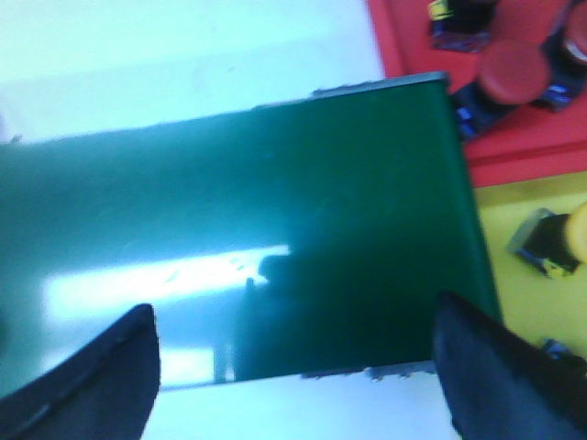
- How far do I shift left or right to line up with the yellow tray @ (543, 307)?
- The side offset from the fingertips to the yellow tray @ (543, 307) works out to 16.2 cm right.
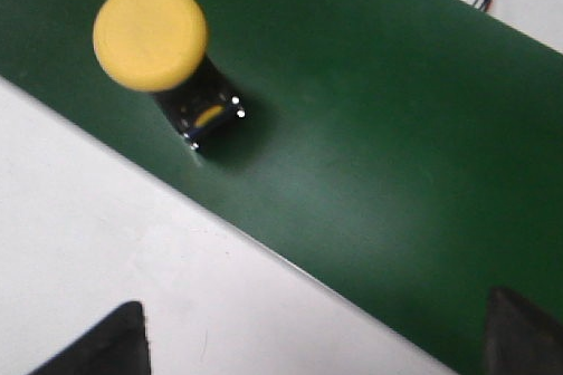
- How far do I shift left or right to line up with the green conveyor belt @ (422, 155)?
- The side offset from the fingertips to the green conveyor belt works out to 4.6 cm right.
